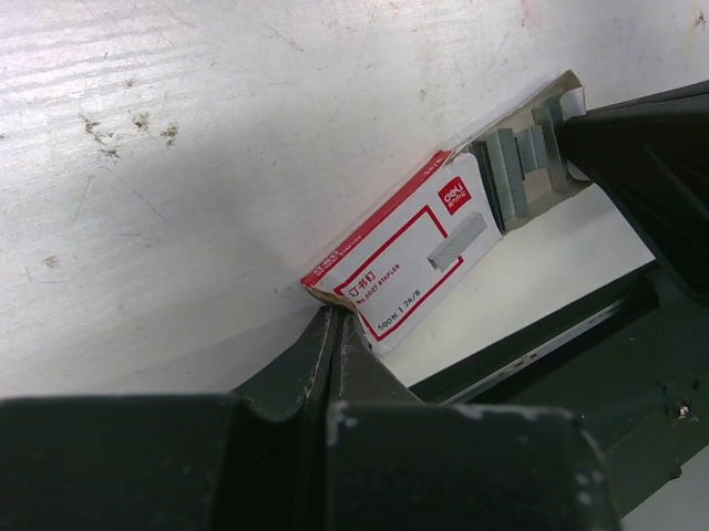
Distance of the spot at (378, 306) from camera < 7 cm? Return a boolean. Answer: false
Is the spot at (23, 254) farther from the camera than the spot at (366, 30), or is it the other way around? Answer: the spot at (366, 30)
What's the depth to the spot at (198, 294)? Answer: 13.1 cm
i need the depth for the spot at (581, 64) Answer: 17.0 cm
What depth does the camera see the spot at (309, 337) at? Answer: 11.2 cm
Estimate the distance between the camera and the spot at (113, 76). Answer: 11.0 cm
